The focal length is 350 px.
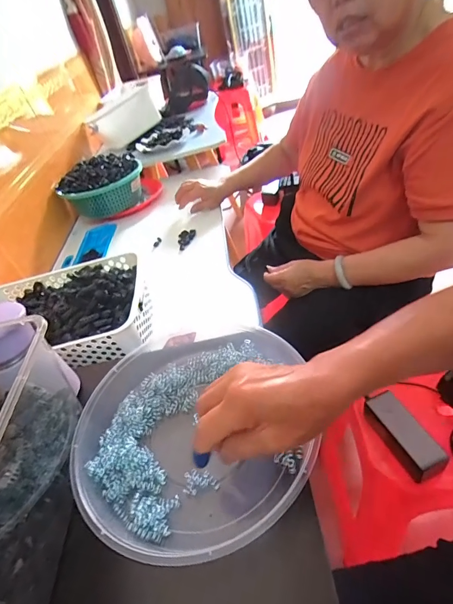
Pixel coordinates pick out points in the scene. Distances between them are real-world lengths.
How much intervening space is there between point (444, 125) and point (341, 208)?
20.6 centimetres

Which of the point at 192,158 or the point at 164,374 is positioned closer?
the point at 164,374

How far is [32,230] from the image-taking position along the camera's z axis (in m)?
0.939

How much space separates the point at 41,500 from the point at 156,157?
1.072 meters

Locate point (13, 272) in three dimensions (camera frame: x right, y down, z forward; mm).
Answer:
(-450, -63, 747)

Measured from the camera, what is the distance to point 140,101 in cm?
130.5

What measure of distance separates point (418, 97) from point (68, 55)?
158.4 cm

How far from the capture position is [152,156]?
1165mm

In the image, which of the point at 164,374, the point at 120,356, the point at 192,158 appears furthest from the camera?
the point at 192,158

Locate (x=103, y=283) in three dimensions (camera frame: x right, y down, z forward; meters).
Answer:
(-0.201, -0.030, 0.577)

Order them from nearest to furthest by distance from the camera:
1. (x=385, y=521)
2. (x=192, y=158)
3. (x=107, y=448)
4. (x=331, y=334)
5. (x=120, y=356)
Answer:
1. (x=107, y=448)
2. (x=120, y=356)
3. (x=385, y=521)
4. (x=331, y=334)
5. (x=192, y=158)

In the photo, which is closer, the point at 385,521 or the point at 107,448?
the point at 107,448

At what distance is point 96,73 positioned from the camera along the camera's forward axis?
161.1 cm

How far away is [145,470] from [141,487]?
1.6 cm

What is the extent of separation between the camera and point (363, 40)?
0.557 meters

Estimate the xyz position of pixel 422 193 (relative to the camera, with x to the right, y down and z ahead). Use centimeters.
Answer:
(31.9, -17.7, 57.6)

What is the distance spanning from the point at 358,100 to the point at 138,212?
2.072 ft

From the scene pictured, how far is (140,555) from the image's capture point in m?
0.261

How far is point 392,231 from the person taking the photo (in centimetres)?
66.0

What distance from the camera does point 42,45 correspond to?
1.578 m

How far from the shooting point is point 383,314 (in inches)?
27.79

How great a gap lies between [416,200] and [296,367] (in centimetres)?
45.6

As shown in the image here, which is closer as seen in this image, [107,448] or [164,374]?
[107,448]
